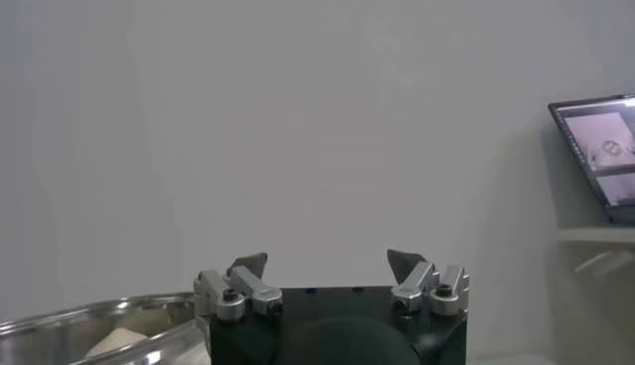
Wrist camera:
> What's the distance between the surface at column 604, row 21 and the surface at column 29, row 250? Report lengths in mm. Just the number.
1237
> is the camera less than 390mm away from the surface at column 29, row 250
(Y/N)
N
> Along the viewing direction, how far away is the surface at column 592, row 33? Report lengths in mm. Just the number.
666
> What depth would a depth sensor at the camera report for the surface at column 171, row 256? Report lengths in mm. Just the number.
617
